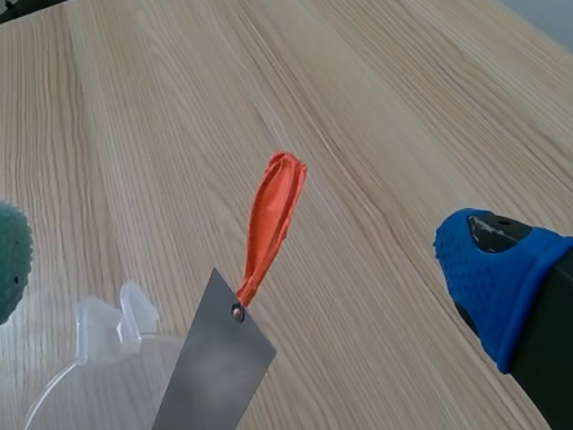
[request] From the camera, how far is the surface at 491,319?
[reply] 3.8 inches
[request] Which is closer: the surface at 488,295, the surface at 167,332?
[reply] The surface at 488,295
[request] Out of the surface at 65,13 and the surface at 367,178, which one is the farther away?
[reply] The surface at 65,13
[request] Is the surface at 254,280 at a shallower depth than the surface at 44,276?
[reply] Yes
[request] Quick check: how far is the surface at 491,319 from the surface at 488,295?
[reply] 0.2 inches
